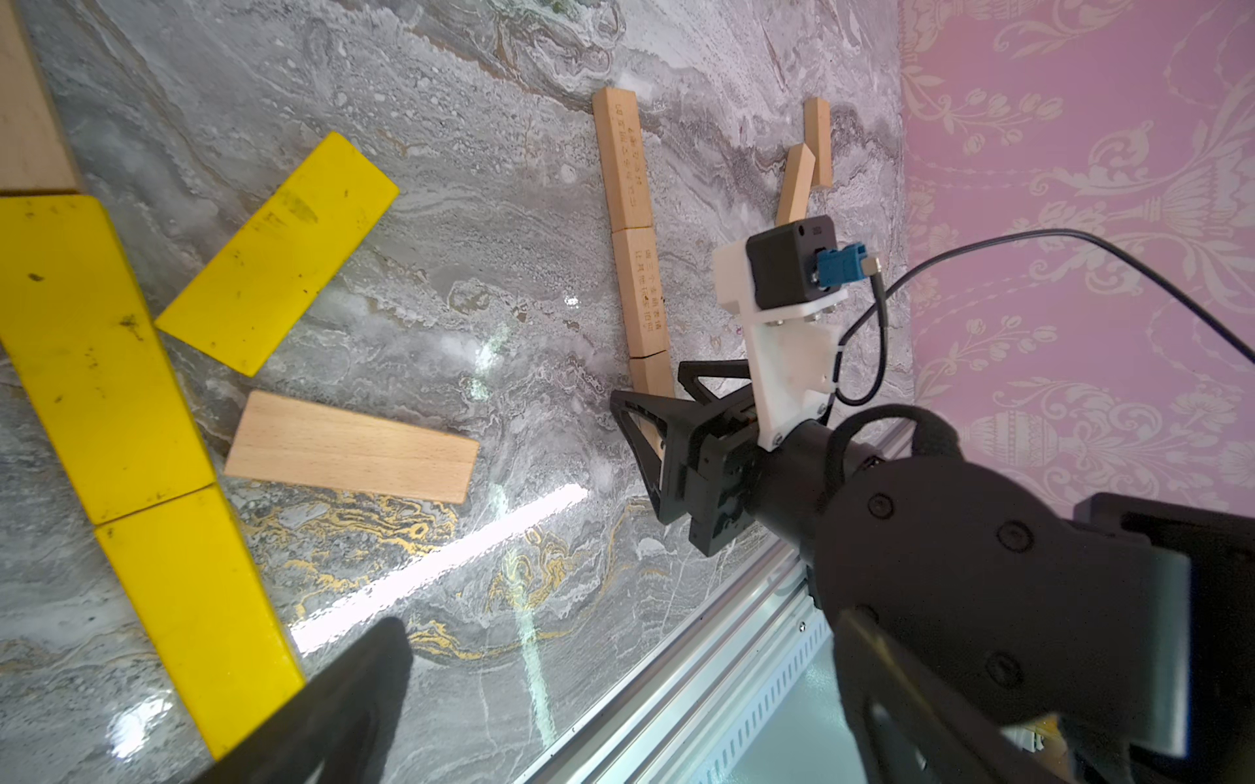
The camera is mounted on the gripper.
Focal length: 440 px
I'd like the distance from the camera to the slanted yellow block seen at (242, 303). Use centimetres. ~15.4 centimeters.
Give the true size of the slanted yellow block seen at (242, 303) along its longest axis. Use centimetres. ~8.9 centimeters.
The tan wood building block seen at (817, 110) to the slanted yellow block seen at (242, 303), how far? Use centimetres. ~46.6 centimeters.
